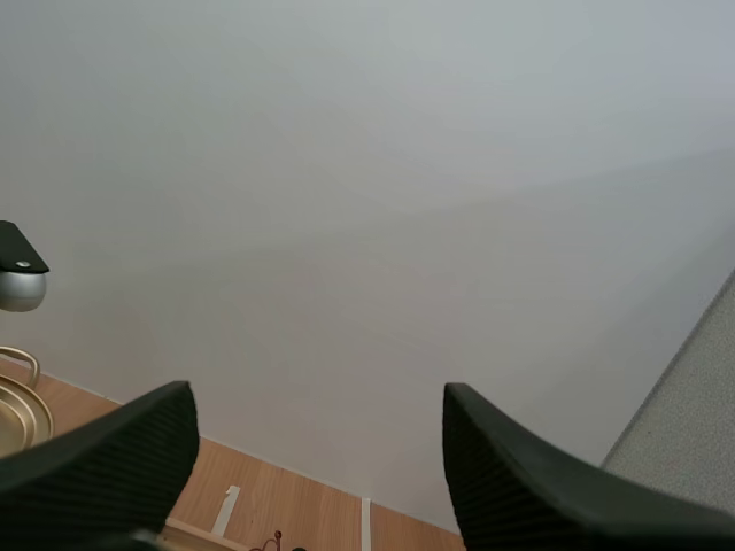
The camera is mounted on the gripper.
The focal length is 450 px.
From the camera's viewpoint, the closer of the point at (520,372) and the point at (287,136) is the point at (287,136).
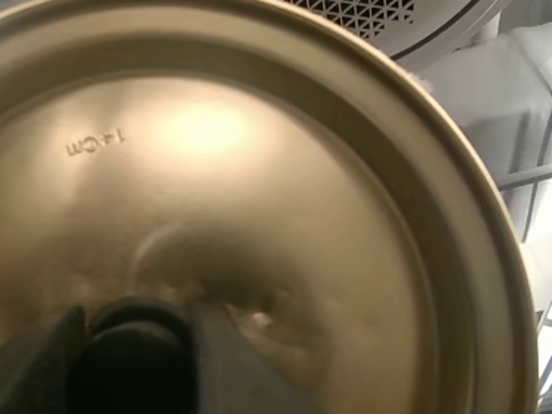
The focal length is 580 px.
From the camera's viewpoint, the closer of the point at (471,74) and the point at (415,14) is the point at (415,14).
